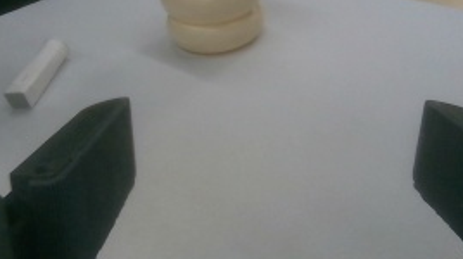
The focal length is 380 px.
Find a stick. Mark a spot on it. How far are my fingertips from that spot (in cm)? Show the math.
Where the fingertips would meet: at (269, 114), depth ~ 11.2 cm
Stick: at (38, 71), depth ~ 34.6 cm
Ahead = object depth - fingertip depth = 34.6 - 11.2 = 23.4 cm
Right of the fingertips ~ -19.5 cm
Down from the fingertips ~ -2.6 cm
Total distance = sqrt(ahead**2 + right**2 + down**2) = sqrt(23.4**2 + (-19.5)**2 + (-2.6)**2) = 30.6 cm
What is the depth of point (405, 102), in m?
0.30
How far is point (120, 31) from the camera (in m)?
0.44
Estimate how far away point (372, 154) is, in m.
0.26
